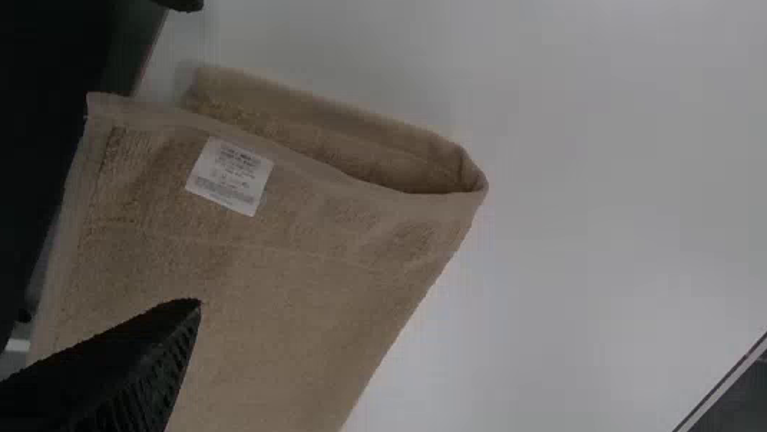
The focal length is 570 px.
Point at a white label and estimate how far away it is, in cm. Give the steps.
Position in the image: (231, 174)
Opposite edges: (196, 161), (262, 189)
Size in the image = √((262 - 196)² + (189 - 161)²) = 72 px
Real size ≈ 3.1 cm
Depth = focal length × real size / size in the image = 570 × 3.1 / 72 = 24.5 cm
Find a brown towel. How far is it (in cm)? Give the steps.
Position in the image: (310, 284)
Opposite edges: (55, 248), (386, 349)
Size in the image = √((386 - 55)² + (349 - 248)²) = 346 px
Real size ≈ 17.5 cm
Depth = focal length × real size / size in the image = 570 × 17.5 / 346 = 28.8 cm
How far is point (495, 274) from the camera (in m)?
0.35
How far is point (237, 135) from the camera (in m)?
0.23
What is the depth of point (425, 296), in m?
0.32
